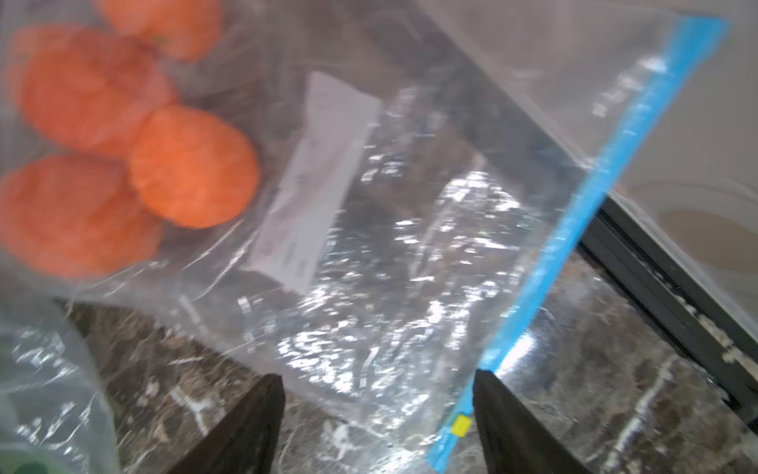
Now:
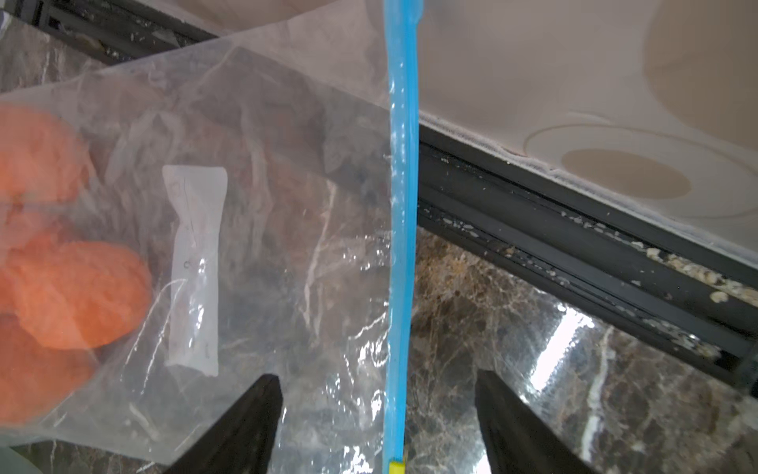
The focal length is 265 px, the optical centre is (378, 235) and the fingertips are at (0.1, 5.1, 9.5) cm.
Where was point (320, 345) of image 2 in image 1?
[419, 297]
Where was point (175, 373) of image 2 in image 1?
[249, 280]
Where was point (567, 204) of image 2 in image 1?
[643, 249]
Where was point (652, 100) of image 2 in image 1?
out of view
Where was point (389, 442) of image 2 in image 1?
[463, 399]
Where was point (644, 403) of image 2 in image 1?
[678, 418]
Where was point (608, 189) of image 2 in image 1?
[680, 248]
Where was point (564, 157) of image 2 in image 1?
[665, 211]
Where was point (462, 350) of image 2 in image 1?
[550, 339]
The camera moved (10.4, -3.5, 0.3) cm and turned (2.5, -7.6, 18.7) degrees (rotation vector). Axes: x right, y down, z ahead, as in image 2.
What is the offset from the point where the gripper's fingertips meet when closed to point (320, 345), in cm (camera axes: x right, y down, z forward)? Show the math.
Same point in image 1: (419, 297)
Lens distortion: small
Without the rotation = (419, 297) rotated by (-2.5, 7.6, -18.7) degrees = (477, 288)
Parallax in x = 477 - 320 = 157 px
Pixels from centre = 477 - 378 = 99 px
Depth = (focal length * move right - pixels from centre * move ahead) / parallax = (265 * 10.4 - 99 * 0.3) / 157 = (2756 - 29.7) / 157 = 2726.3 / 157 = 17.4 cm
Right of the camera ~ -3.8 cm
Down from the camera ~ 6.8 cm
From the fingertips = (right, down, depth) - fingertips = (-3.8, 6.8, 17.4) - (0.1, 5.1, 9.5) = (-3.9, 1.7, 7.9) cm
If I closed now, would that point be between the fingertips? no
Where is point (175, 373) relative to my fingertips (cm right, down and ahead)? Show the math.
Same point in image 1: (249, 280)
Lens distortion: small
Without the rotation = (249, 280) rotated by (-2.5, 7.6, -18.7) degrees = (310, 321)
Parallax in x = 310 - 175 = 135 px
Pixels from centre = 310 - 378 = -68 px
Depth = (focal length * move right - pixels from centre * move ahead) / parallax = (265 * 10.4 - (-68) * 0.3) / 135 = (2756 - (-20.4)) / 135 = 2776.4 / 135 = 20.6 cm
Right of the camera ~ -15.8 cm
Down from the camera ~ 10.0 cm
From the fingertips = (right, down, depth) - fingertips = (-15.8, 10.0, 20.6) - (0.1, 5.1, 9.5) = (-15.9, 4.9, 11.1) cm
If I closed now, would that point be between the fingertips? no
